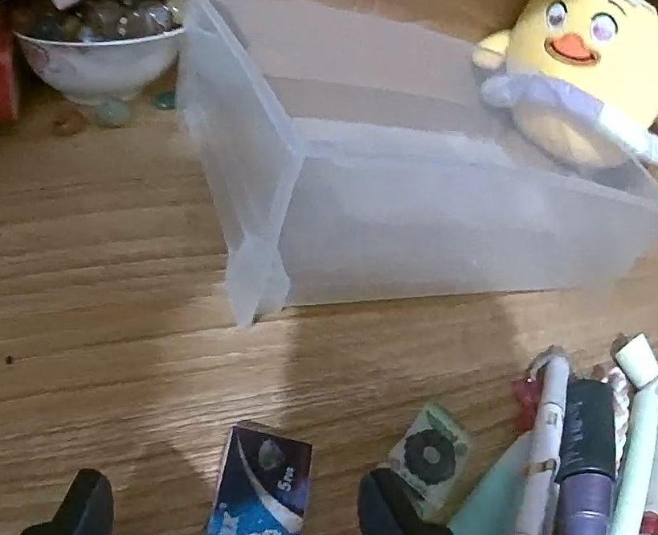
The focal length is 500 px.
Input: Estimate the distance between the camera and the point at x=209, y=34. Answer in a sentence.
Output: The point at x=209, y=34 is at a depth of 19.2 centimeters.
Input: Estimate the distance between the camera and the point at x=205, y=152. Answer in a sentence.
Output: The point at x=205, y=152 is at a depth of 21.6 centimeters.
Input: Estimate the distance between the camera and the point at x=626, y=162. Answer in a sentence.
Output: The point at x=626, y=162 is at a depth of 27.8 centimeters.
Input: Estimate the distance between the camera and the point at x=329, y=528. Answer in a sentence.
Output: The point at x=329, y=528 is at a depth of 13.6 centimeters.
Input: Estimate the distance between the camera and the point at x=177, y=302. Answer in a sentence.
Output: The point at x=177, y=302 is at a depth of 17.9 centimeters.
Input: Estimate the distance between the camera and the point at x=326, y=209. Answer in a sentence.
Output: The point at x=326, y=209 is at a depth of 15.0 centimeters.
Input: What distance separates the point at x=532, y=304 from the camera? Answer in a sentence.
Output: The point at x=532, y=304 sits 24.9 centimeters from the camera.
